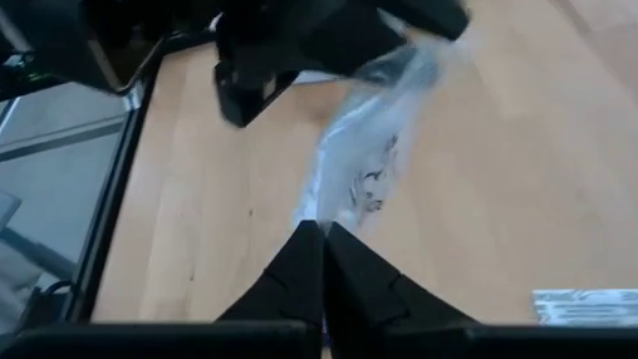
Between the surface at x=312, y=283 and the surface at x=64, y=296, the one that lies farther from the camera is the surface at x=64, y=296.
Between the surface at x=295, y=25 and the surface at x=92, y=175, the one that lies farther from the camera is the surface at x=92, y=175.
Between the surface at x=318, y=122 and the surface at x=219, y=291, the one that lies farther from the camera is the surface at x=318, y=122.
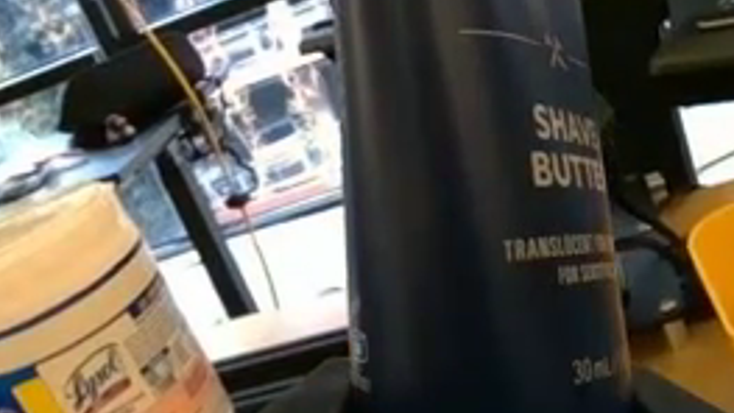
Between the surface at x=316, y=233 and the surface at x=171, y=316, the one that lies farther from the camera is the surface at x=316, y=233.
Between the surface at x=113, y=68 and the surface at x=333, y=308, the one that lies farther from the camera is the surface at x=113, y=68.
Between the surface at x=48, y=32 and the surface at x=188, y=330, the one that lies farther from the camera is the surface at x=48, y=32.
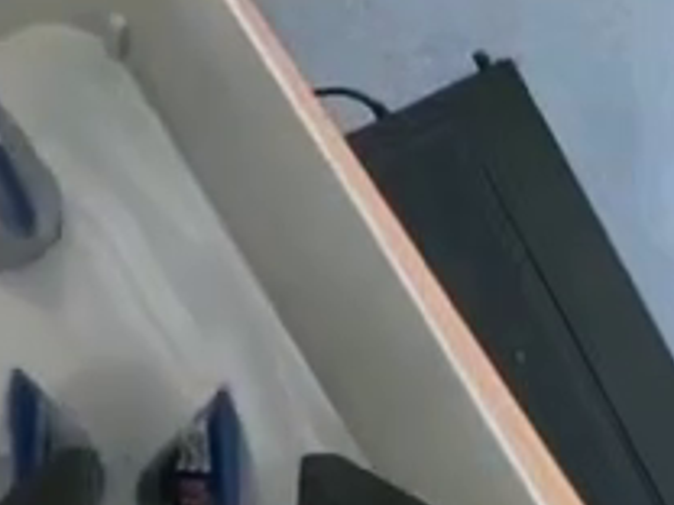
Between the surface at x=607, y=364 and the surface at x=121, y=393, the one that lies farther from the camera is the surface at x=607, y=364.
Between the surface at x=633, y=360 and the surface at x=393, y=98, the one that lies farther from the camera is the surface at x=393, y=98.
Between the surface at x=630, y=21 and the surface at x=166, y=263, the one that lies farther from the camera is the surface at x=630, y=21.
